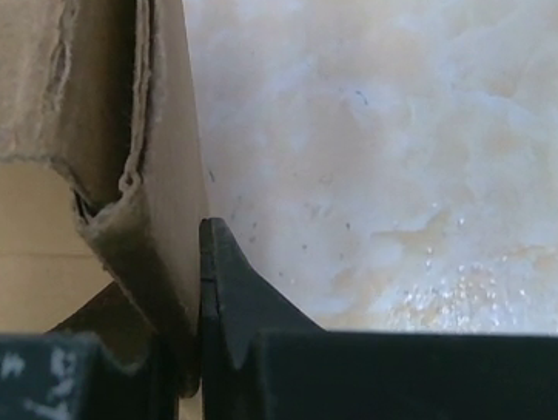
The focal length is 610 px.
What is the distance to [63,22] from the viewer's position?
0.06 meters

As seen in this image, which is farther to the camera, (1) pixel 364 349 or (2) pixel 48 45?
(2) pixel 48 45

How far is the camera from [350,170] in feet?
0.76

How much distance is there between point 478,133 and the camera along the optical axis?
233 millimetres

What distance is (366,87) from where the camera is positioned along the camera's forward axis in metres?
0.24

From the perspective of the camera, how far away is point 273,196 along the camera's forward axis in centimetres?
23.3

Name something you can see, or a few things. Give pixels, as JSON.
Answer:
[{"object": "cardboard wall", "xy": [167, 169]}]

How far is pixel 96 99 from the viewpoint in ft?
0.21

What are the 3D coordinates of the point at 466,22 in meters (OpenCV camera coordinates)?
(0.072, -0.072, 0.237)

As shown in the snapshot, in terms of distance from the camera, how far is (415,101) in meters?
0.23

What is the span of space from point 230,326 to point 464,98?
179 mm

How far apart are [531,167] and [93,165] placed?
203 mm

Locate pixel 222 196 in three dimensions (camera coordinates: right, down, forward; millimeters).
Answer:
(-22, -5, 233)

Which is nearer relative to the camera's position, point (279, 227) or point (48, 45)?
point (48, 45)

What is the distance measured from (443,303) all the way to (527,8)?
11.6cm

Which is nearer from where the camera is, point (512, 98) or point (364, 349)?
point (364, 349)

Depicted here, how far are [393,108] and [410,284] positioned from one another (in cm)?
6.6

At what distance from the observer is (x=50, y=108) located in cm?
5.3
